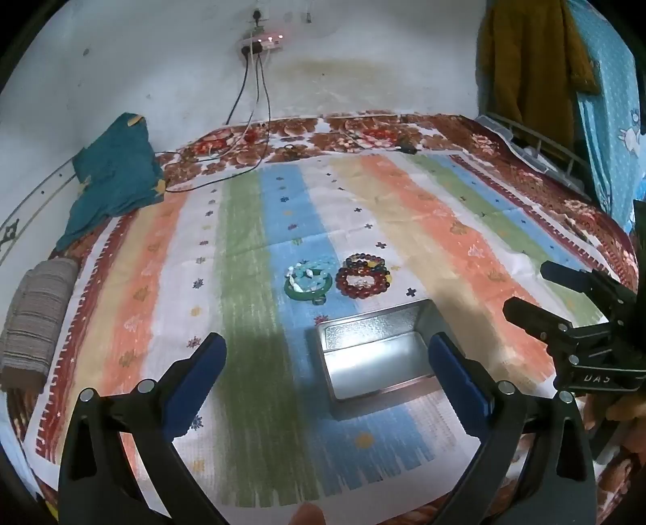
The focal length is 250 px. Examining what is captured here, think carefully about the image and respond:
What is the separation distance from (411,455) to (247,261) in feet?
1.257

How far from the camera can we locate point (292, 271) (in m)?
0.401

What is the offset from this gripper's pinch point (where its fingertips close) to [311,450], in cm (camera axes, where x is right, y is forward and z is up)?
(-1.6, 7.3, -15.3)

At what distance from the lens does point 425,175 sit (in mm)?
676

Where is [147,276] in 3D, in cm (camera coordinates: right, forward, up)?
(-35.2, 39.3, -1.8)

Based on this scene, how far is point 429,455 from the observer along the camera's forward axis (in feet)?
0.587

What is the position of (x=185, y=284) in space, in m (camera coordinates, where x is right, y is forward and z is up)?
(-0.245, 0.379, -0.030)

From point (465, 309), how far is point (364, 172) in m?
0.493

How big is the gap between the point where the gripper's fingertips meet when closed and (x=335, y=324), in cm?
13.1

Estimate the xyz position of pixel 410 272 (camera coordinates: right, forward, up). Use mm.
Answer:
(135, 392, -9)

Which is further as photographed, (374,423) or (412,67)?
(412,67)

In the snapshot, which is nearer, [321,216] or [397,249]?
[397,249]

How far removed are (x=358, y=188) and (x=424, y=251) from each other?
26.1cm

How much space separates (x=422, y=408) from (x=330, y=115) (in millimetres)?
1071

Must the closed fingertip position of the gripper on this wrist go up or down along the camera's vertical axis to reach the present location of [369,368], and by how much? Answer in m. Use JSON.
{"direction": "down", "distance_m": 0.087}

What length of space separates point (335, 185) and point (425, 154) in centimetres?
45.2

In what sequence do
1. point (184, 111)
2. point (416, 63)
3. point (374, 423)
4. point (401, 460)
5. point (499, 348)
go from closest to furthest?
1. point (401, 460)
2. point (374, 423)
3. point (499, 348)
4. point (184, 111)
5. point (416, 63)

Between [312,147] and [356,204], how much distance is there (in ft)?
1.350

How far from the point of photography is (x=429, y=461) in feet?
0.568

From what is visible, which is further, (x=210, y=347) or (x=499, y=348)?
(x=499, y=348)

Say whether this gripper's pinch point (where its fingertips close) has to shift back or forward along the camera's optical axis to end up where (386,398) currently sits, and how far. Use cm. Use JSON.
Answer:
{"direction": "forward", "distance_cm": 8.1}

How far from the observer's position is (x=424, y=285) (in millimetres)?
371

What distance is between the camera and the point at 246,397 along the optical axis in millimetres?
247

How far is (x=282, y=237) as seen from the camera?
1.531 feet

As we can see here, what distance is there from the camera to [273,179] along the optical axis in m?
0.653

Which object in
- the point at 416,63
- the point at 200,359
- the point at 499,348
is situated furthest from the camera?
the point at 416,63

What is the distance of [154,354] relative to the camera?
27.7cm
